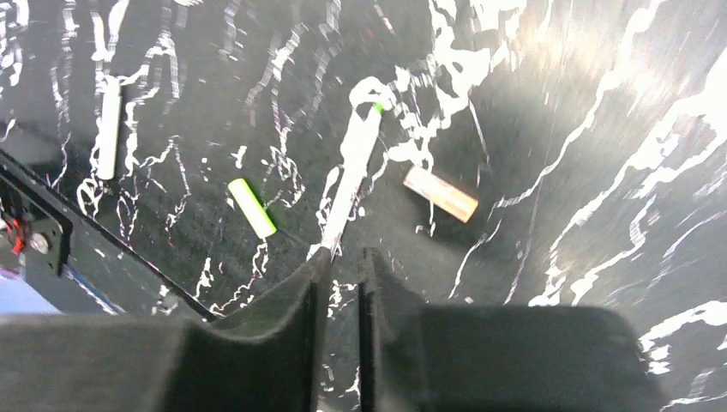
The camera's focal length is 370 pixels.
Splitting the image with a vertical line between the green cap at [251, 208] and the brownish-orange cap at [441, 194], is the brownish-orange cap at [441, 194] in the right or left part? right
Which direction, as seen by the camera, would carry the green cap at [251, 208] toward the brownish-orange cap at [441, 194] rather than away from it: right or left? right
